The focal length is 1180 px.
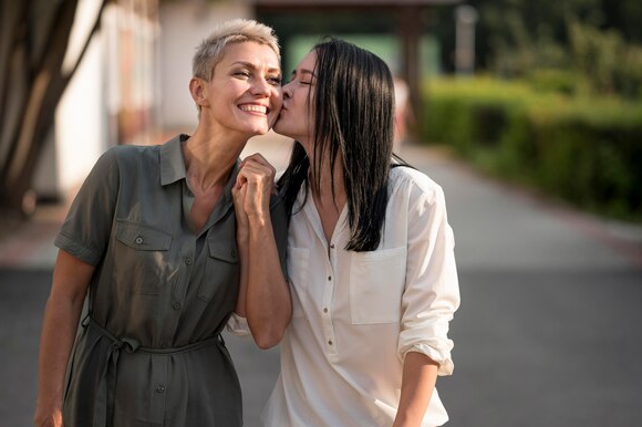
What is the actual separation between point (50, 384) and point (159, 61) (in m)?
28.2

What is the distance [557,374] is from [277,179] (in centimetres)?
445

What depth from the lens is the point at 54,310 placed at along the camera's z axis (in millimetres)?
2737

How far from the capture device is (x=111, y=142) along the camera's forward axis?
1891cm

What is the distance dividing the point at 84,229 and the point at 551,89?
24.8 meters

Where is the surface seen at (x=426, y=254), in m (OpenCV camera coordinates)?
(0.24, 0.09, 2.63)

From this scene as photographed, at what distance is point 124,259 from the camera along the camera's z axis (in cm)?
272

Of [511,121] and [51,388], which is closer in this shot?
[51,388]

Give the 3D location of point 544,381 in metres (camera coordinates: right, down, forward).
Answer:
(1.30, 0.97, 6.87)

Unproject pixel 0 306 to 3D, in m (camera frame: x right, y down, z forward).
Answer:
(-2.29, 0.67, 8.46)

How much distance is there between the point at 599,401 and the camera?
21.3ft

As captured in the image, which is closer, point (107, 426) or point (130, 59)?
point (107, 426)

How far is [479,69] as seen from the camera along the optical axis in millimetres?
59736

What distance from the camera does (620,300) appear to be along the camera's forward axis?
30.3ft

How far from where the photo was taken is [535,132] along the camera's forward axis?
1768cm

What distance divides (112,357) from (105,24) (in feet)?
53.4

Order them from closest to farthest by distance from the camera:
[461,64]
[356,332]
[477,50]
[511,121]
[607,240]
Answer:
[356,332]
[607,240]
[511,121]
[461,64]
[477,50]

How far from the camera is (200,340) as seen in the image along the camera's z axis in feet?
9.11

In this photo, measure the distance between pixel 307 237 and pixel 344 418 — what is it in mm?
433

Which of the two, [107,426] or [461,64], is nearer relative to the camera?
[107,426]

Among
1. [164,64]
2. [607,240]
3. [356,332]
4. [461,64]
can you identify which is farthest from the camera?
[461,64]

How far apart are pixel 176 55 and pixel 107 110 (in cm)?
1251

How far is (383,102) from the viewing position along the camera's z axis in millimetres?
2691
